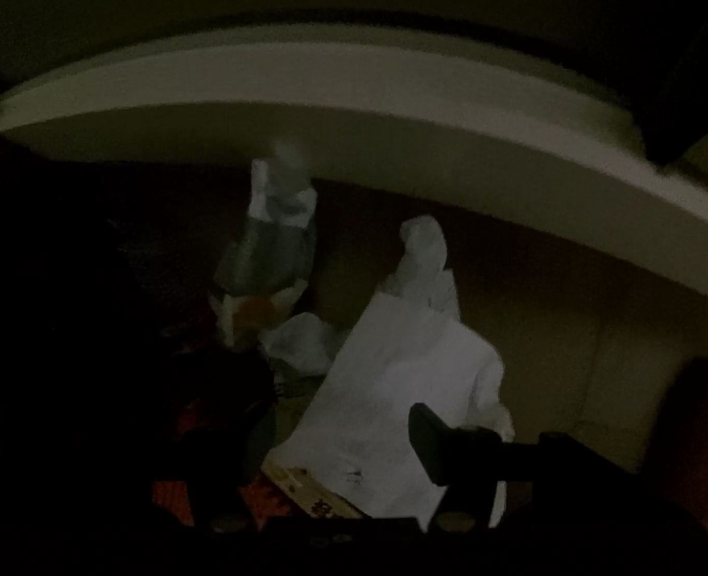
[request] What distance separates the surface at (371, 445) from the white paper near (404, 383)?
[reply] 3.5 centimetres
[request] What depth does the camera see the surface at (470, 370) at?
[reply] 19.0 centimetres
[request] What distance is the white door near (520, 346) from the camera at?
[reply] This photo doesn't show any white door.
